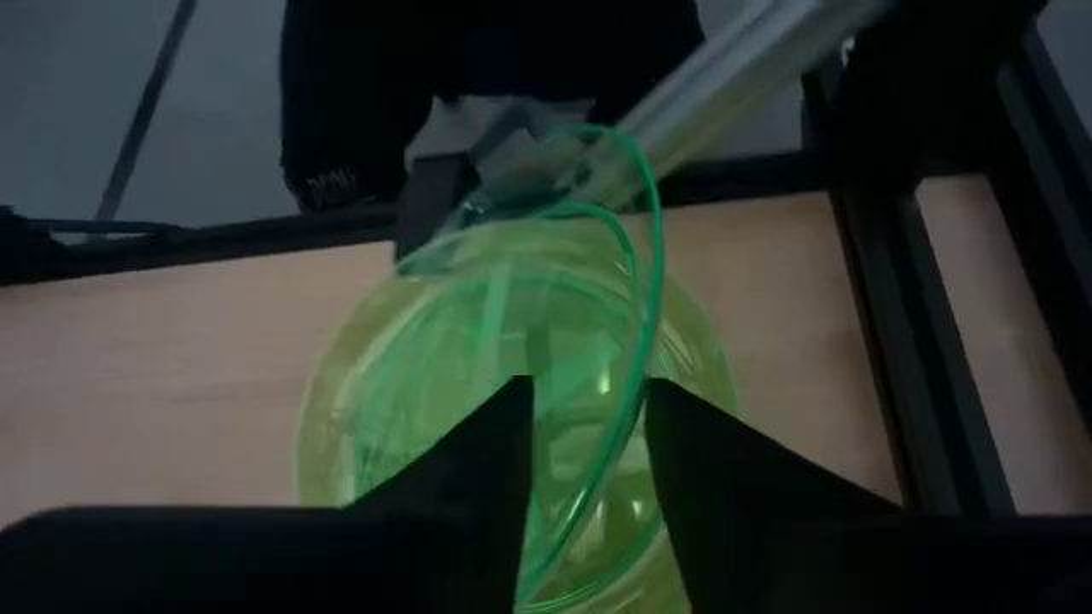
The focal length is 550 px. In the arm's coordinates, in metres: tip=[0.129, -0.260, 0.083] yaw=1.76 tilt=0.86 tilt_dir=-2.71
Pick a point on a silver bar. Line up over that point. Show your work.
Silver bar: pixel (734, 69)
Where the gripper would land: (652, 485)
Error right in the image ~ 0.041 m
Error up in the image ~ 0.100 m
Image right, in the arm's axes = (cos(yaw), sin(yaw)) = (cos(1.76), sin(1.76)) = (-0.188, 0.982)
Image up, in the arm's axes = (-sin(yaw), cos(yaw)) = (-0.982, -0.188)
Move = error right * image right + error up * image up = 0.041 * (-0.188, 0.982) + 0.100 * (-0.982, -0.188) = (-0.106, 0.021) m
New position = tip + move = (0.129, -0.260) + (-0.106, 0.021) = (0.023, -0.239) m
Distance to move = sqrt((-0.106)**2 + 0.021**2) = 0.108 m
Lined up to begin with (within 0.02 m)? 0.108 >= 0.02, so no
